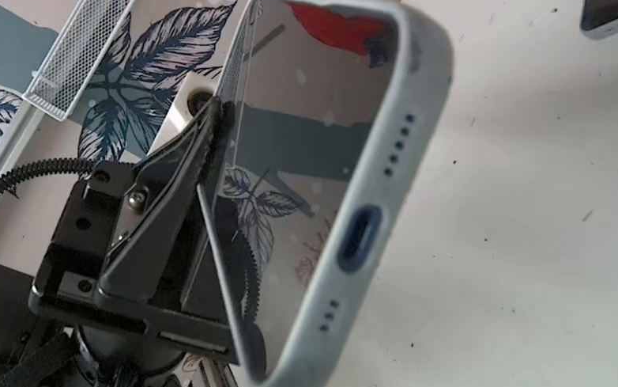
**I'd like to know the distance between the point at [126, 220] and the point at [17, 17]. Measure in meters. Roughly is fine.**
About 0.56 meters apart.

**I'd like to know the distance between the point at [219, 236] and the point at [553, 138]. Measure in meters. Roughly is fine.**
About 0.31 meters apart.

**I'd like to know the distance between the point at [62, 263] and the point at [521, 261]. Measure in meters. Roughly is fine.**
About 0.28 meters apart.

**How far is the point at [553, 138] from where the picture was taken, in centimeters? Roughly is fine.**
39 centimeters.

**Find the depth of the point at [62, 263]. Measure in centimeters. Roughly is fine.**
It's roughly 23 centimeters from the lens.

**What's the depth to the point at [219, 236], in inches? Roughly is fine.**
6 inches.

